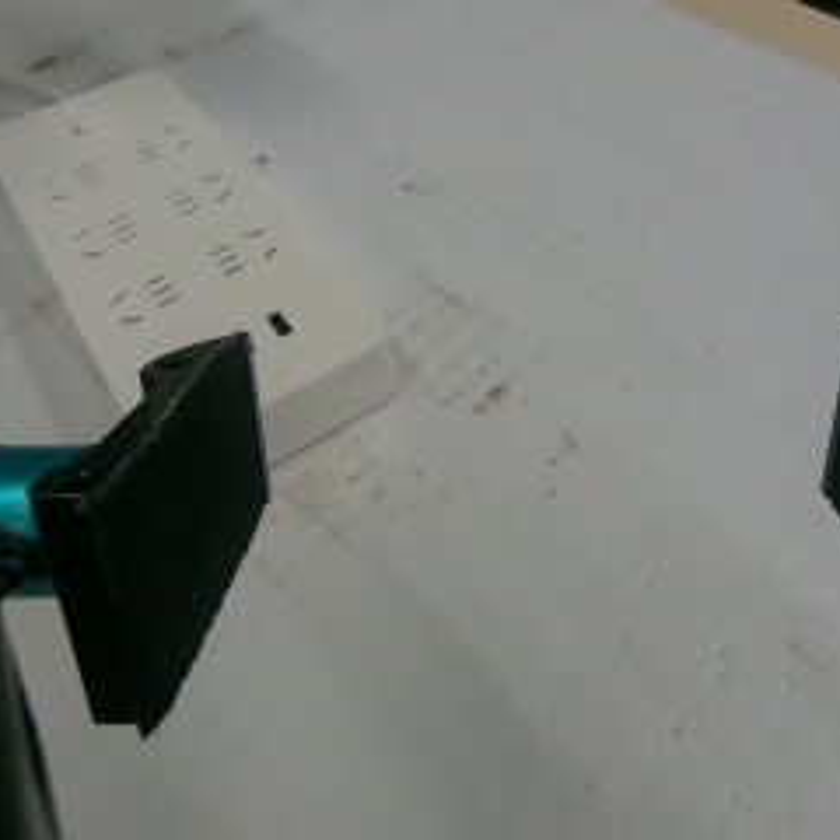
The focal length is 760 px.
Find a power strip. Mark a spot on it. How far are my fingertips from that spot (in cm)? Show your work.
Where the fingertips would meet: at (545, 463), depth ≈ 11.2 cm
Power strip: at (180, 253), depth ≈ 28.0 cm
Ahead = object depth − fingertip depth = 28.0 − 11.2 = 16.8 cm
Right of the fingertips ≈ -12.1 cm
Down from the fingertips ≈ -6.8 cm
Straight-line distance = √(ahead² + right² + down²) = √(16.8² + (-12.1)² + (-6.8)²) = 21.8 cm
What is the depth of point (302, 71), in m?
0.402
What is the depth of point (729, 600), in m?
0.225
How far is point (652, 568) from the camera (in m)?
0.232
